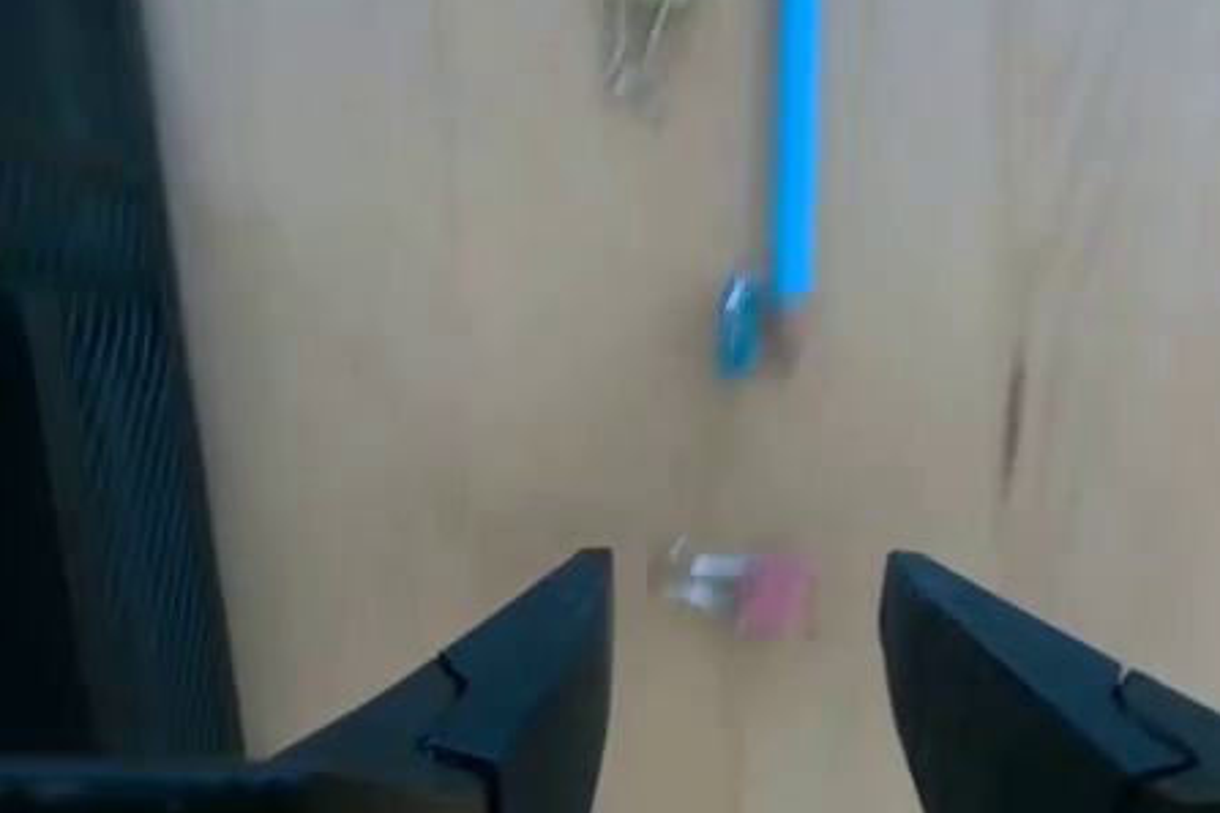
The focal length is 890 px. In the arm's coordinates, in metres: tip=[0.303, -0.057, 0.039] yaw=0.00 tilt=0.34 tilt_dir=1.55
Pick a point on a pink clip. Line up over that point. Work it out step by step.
Pink clip: pixel (757, 593)
Spot straight below the gripper: (710, 546)
Error right in the image: about 0.009 m
Error up in the image: about -0.008 m
Image right, in the arm's axes = (cos(yaw), sin(yaw)) = (cos(0.00), sin(0.00)) = (1.000, 0.000)
Image up, in the arm's axes = (-sin(yaw), cos(yaw)) = (0.000, 1.000)
Move = error right * image right + error up * image up = 0.009 * (1.000, 0.000) + (-0.008) * (0.000, 1.000) = (0.009, -0.008) m
New position = tip + move = (0.303, -0.057) + (0.009, -0.008) = (0.312, -0.065) m
Length of the move = sqrt(0.009^2 + (-0.008)^2) = 0.012 m
Lined up already (within 0.02 m)? 0.012 < 0.02, so yes
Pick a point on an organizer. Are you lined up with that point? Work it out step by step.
Organizer: pixel (23, 435)
Spot straight below the gripper: (710, 546)
Error right in the image: about -0.099 m
Error up in the image: about 0.021 m
Image right, in the arm's axes = (cos(yaw), sin(yaw)) = (cos(0.00), sin(0.00)) = (1.000, 0.000)
Image up, in the arm's axes = (-sin(yaw), cos(yaw)) = (0.000, 1.000)
Move = error right * image right + error up * image up = -0.099 * (1.000, 0.000) + 0.021 * (0.000, 1.000) = (-0.099, 0.021) m
New position = tip + move = (0.303, -0.057) + (-0.099, 0.021) = (0.204, -0.036) m
Length of the move = sqrt((-0.099)^2 + 0.021^2) = 0.101 m
Lined up (within 0.02 m)? 0.101 >= 0.02, so no
